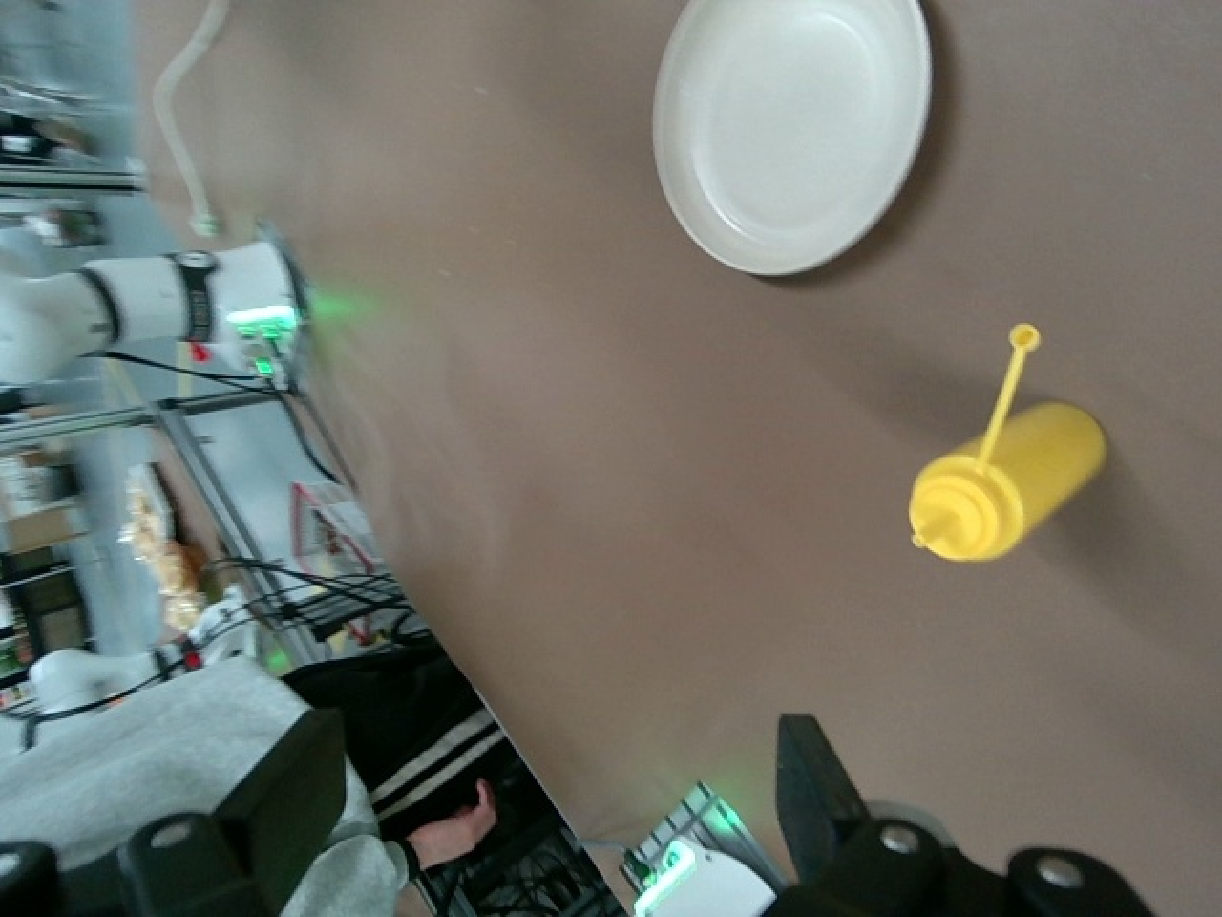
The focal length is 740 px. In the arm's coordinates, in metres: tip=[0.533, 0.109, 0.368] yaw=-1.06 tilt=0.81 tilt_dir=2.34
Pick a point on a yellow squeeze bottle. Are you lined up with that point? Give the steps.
Yellow squeeze bottle: at (1007, 484)
Spot straight below the gripper: (953, 489)
Gap right in the picture ~ 0.017 m
Gap up in the picture ~ 0.003 m
Picture right, in the arm's axes = (cos(yaw), sin(yaw)) = (cos(-1.06), sin(-1.06)) = (0.489, -0.872)
Picture up, in the arm's axes = (-sin(yaw), cos(yaw)) = (0.872, 0.489)
Move = gap right * picture right + gap up * picture up = 0.017 * (0.489, -0.872) + 0.003 * (0.872, 0.489) = (0.011, -0.013) m
New position = tip + move = (0.533, 0.109) + (0.011, -0.013) = (0.544, 0.096) m
Distance to move = sqrt(0.011**2 + (-0.013)**2) = 0.017 m
Lined up (within 0.02 m)? 0.017 < 0.02, so yes
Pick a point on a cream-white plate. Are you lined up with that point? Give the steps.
Cream-white plate: at (793, 125)
Spot straight below the gripper: (953, 489)
Gap right in the picture ~ -0.179 m
Gap up in the picture ~ 0.172 m
Picture right, in the arm's axes = (cos(yaw), sin(yaw)) = (cos(-1.06), sin(-1.06)) = (0.489, -0.872)
Picture up, in the arm's axes = (-sin(yaw), cos(yaw)) = (0.872, 0.489)
Move = gap right * picture right + gap up * picture up = -0.179 * (0.489, -0.872) + 0.172 * (0.872, 0.489) = (0.062, 0.240) m
New position = tip + move = (0.533, 0.109) + (0.062, 0.240) = (0.595, 0.349) m
Distance to move = sqrt(0.062**2 + 0.240**2) = 0.248 m
Lined up (within 0.02 m)? 0.248 >= 0.02, so no
